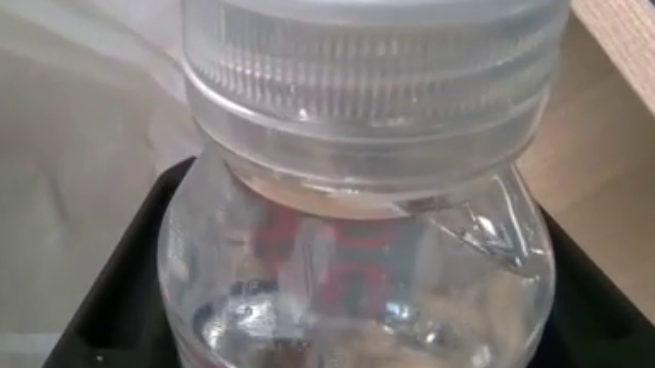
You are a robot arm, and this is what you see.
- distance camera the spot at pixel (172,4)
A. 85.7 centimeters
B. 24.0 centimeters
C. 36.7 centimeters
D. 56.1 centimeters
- B
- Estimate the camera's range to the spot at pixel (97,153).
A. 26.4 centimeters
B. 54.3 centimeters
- A
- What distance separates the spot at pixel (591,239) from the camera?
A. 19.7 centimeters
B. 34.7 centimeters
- B
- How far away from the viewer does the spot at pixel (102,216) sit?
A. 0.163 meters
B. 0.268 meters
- B
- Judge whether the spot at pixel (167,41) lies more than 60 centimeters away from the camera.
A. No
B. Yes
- A
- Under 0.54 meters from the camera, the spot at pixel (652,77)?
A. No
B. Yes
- B
